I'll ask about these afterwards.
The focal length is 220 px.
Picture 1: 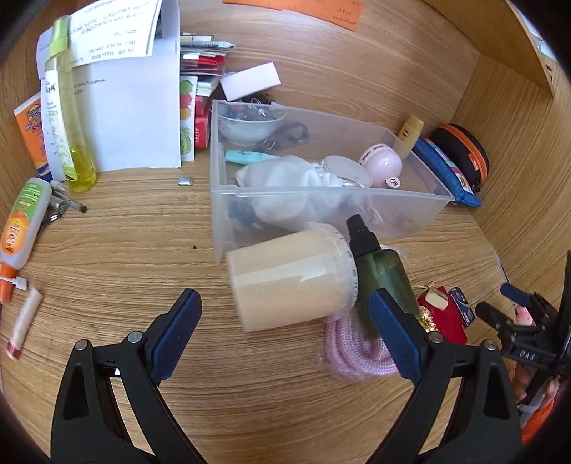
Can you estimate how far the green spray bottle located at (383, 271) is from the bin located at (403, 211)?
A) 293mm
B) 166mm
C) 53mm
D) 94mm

D

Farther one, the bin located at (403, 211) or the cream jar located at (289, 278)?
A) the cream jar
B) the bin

B

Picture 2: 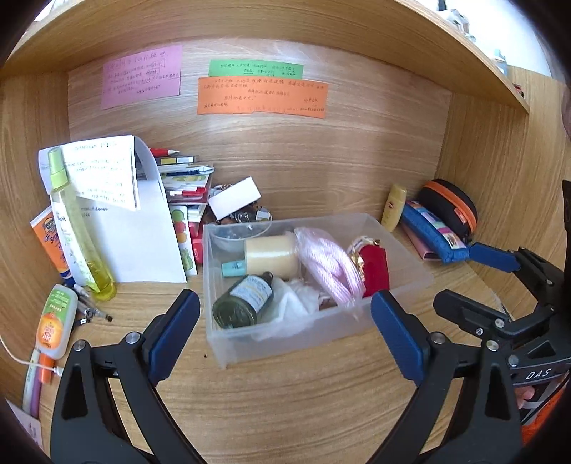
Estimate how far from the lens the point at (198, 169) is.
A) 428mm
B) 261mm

B

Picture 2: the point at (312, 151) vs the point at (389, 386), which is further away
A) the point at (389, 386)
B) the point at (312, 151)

B

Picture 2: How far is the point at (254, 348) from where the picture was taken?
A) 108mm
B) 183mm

B

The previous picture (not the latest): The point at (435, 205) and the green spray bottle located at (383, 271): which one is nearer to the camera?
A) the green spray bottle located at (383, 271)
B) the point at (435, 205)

A

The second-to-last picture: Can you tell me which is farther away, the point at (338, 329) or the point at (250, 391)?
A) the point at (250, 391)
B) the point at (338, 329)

B

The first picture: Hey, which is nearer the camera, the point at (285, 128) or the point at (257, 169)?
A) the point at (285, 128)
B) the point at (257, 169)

B

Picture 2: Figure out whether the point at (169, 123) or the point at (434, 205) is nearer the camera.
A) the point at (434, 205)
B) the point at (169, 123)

B

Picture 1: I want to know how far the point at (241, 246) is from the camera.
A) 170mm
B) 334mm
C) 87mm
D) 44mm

A

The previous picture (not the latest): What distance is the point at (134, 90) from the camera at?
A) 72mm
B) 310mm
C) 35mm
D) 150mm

D

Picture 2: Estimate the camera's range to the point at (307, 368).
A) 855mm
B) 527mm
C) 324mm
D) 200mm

D

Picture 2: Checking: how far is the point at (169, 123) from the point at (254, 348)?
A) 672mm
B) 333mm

B

